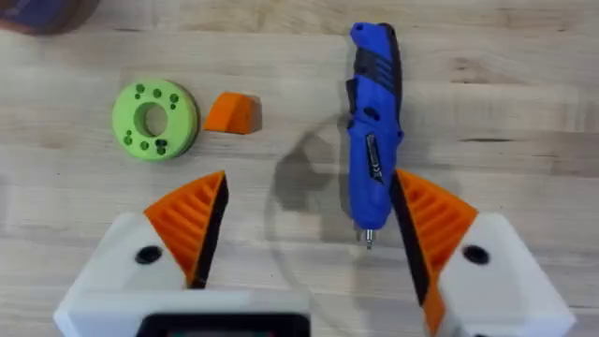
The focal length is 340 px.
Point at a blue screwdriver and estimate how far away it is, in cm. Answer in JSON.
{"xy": [374, 132], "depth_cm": 32.9}
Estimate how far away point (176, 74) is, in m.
0.38
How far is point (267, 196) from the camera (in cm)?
38.2
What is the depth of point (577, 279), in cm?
36.4
